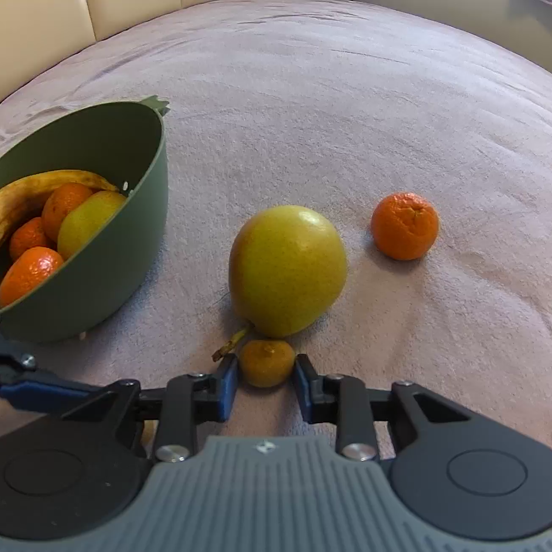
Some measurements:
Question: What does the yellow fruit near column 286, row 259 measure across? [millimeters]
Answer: approx. 59 millimeters

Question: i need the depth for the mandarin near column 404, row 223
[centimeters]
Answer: approx. 17.9 centimeters

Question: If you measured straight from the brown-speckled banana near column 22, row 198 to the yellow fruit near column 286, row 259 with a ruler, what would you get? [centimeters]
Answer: approx. 21.8 centimeters

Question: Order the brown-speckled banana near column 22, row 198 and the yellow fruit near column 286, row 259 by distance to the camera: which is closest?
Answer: the yellow fruit

